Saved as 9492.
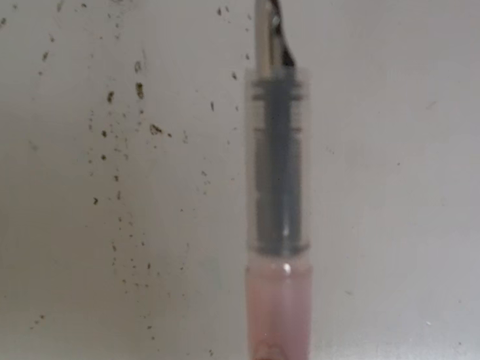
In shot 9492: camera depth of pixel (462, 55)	0.156 meters
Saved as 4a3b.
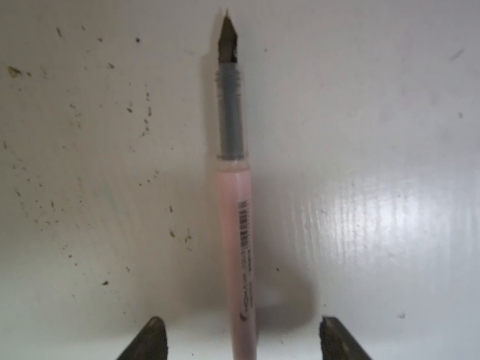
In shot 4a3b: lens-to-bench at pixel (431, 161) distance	0.084 meters
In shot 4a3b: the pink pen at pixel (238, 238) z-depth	0.093 meters
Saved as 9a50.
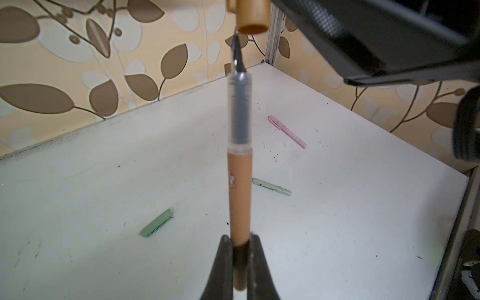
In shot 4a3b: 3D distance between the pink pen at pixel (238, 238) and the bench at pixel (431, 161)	0.071 meters
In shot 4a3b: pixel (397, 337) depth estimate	0.100 meters
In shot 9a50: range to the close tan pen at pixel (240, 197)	0.077 meters
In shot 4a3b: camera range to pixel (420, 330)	0.098 meters
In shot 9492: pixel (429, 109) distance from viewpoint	0.156 meters
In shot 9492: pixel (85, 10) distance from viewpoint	0.170 meters
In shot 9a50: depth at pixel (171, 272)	0.267 meters
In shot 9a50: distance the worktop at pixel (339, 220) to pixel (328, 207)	0.028 meters
